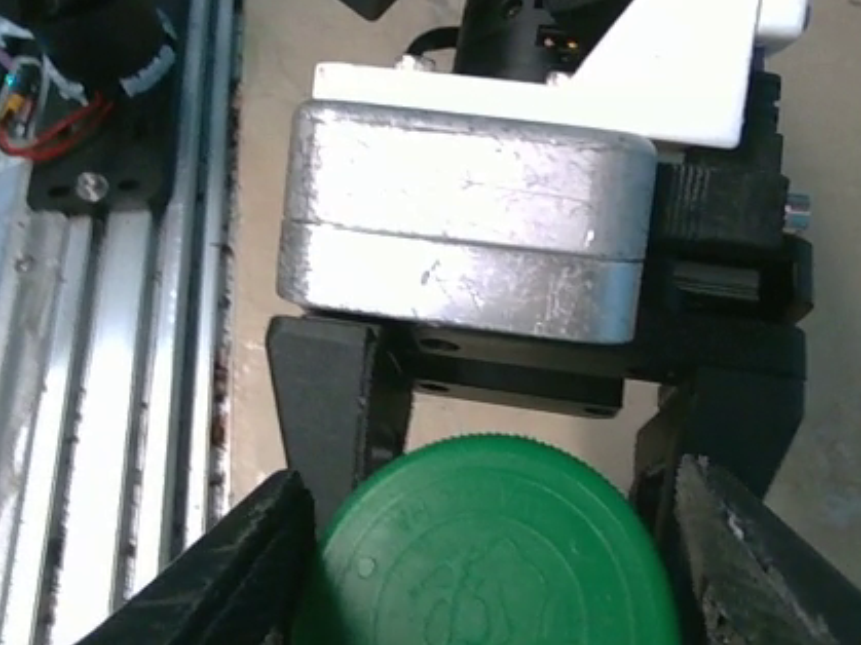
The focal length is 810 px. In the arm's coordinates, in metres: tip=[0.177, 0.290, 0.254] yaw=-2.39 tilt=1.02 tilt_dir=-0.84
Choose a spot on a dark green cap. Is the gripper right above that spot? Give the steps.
Dark green cap: at (485, 594)
Spot straight below the gripper: (497, 507)
Error right in the image ≈ -0.001 m
Error up in the image ≈ -0.011 m
Image right, in the arm's axes = (cos(yaw), sin(yaw)) = (cos(-2.39), sin(-2.39)) = (-0.731, -0.683)
Image up, in the arm's axes = (-sin(yaw), cos(yaw)) = (0.683, -0.731)
Move = error right × image right + error up × image up = -0.001 × (-0.731, -0.683) + (-0.011) × (0.683, -0.731) = (-0.007, 0.009) m
New position = tip + move = (0.177, 0.290) + (-0.007, 0.009) = (0.170, 0.299) m
Distance to move = √((-0.007)² + 0.009²) = 0.011 m
Lined up (within 0.02 m)? 0.011 < 0.02, so yes
